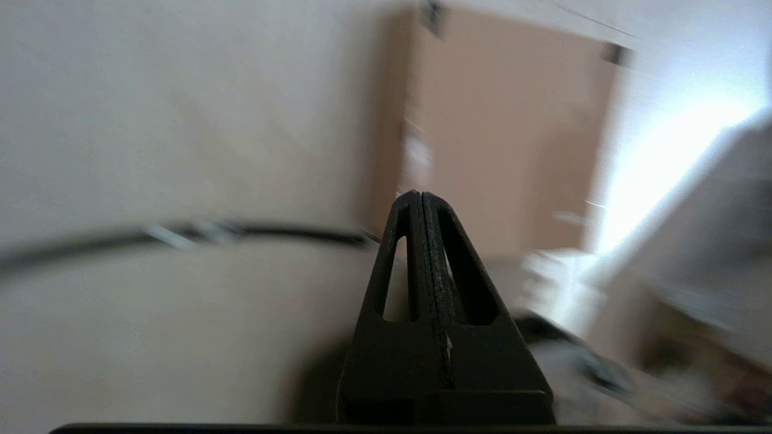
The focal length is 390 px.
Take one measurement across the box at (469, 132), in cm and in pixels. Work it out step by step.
Real span ≈ 33.7 cm
Edges: (379, 112), (594, 161)
Span in pixels = sqrt((594 - 379)^2 + (161 - 112)^2) = 221 px
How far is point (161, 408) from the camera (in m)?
0.597
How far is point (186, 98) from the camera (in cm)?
49.2
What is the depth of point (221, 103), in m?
0.507
